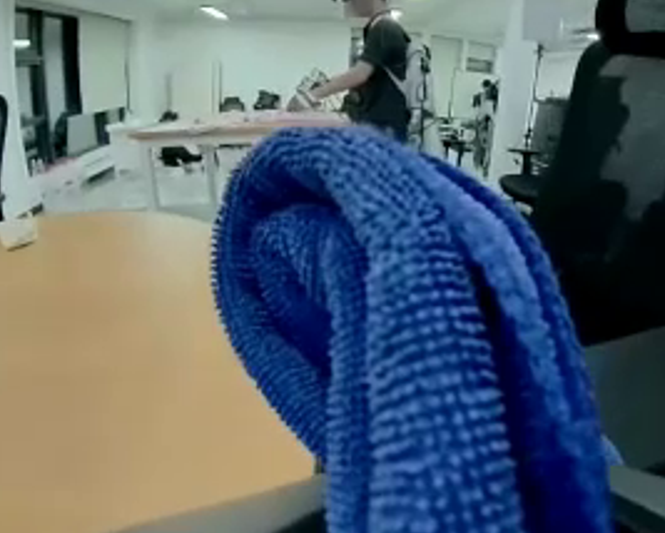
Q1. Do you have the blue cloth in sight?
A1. yep

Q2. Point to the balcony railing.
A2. balcony railing not found

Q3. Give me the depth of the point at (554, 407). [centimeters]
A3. 5.6 cm

